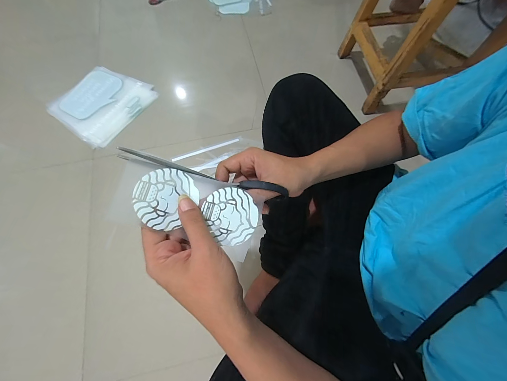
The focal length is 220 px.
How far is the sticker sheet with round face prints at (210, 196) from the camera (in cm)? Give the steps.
Edges: (120, 186), (258, 223)
Physical size ≈ 16.3 cm
Apparent size = √((258 − 120)² + (223 − 186)²) = 143 px
Depth = focal length × physical size ÷ apparent size = 220 × 16.3 ÷ 143 = 25.1 cm
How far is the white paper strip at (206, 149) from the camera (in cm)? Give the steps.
Edges: (171, 160), (239, 139)
Physical size ≈ 23.6 cm
Apparent size = √((239 − 171)² + (160 − 139)²) = 71 px
Depth = focal length × physical size ÷ apparent size = 220 × 23.6 ÷ 71 = 73.1 cm
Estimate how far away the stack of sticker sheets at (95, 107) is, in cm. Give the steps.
Edges: (82, 140), (145, 82)
Physical size ≈ 29.9 cm
Apparent size = √((145 − 82)² + (140 − 82)²) = 86 px
Depth = focal length × physical size ÷ apparent size = 220 × 29.9 ÷ 86 = 76.5 cm
